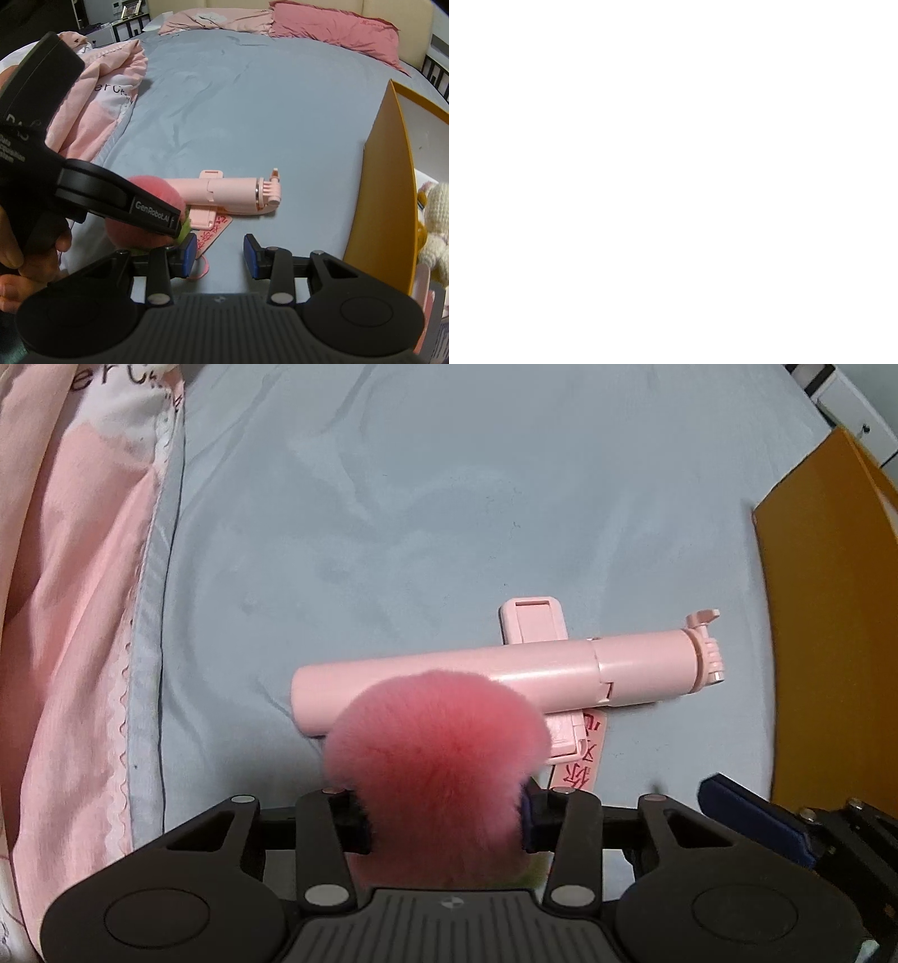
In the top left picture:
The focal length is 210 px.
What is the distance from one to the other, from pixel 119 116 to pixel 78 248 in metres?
0.24

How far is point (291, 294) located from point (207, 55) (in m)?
0.66

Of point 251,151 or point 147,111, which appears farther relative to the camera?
point 147,111

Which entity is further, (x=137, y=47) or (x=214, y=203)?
(x=137, y=47)

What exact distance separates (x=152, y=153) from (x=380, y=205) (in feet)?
0.93

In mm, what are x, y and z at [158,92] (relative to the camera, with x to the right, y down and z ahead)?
(-137, -207, 404)

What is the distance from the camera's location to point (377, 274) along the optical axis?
9.2 cm

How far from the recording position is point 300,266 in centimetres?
8.5

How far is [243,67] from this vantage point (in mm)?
457

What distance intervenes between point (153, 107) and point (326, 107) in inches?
12.89

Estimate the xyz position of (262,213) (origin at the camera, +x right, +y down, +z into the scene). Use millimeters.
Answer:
(41, 25, 208)

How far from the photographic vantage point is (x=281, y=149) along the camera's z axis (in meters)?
0.27

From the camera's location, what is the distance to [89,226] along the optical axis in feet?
0.72

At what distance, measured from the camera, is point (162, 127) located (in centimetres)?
32.3

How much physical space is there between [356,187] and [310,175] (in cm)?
6.5

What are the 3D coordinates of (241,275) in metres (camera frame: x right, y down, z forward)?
(0.019, 0.080, 0.183)

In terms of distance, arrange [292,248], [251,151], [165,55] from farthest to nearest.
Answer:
[165,55] > [251,151] > [292,248]

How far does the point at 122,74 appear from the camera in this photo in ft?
1.11

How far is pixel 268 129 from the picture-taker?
300 mm

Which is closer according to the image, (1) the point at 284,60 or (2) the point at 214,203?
(2) the point at 214,203

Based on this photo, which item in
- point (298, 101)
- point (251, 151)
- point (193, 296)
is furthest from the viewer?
point (298, 101)

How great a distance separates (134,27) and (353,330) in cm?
169.3

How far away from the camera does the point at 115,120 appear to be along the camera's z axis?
1.036 ft
